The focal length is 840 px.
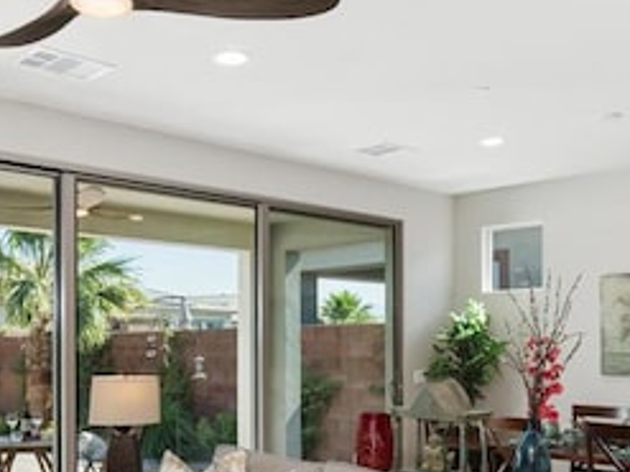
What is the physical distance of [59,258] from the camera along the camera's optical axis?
484cm

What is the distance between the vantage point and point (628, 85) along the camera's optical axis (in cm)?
456

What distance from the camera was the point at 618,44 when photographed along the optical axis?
3963mm

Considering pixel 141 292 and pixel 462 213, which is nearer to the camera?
pixel 141 292

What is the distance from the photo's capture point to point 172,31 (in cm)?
379

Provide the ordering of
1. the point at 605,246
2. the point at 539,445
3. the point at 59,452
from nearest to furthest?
the point at 539,445
the point at 59,452
the point at 605,246

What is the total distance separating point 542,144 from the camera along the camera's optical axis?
5839mm

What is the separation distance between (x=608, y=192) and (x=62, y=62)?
14.5 ft

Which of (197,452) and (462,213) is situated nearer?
(197,452)

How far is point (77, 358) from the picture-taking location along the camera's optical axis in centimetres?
482

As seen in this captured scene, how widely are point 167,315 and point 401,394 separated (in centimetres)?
250

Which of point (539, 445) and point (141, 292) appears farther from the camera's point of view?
point (141, 292)

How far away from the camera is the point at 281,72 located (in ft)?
14.3

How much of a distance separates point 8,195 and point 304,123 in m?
1.82

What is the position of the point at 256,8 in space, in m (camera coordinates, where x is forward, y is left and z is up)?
(2.63, 0.18, 0.68)

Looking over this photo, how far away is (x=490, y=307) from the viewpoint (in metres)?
7.47

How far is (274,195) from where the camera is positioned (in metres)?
6.19

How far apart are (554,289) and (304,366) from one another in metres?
2.20

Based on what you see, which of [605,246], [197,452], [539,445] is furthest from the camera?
[605,246]

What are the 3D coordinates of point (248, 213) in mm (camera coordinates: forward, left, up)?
(6101, 487, 151)

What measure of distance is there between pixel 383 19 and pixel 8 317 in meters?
2.61

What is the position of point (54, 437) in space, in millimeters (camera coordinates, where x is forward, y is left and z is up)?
(4709, 1512, -1173)

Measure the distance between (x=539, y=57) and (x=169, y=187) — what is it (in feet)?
8.25
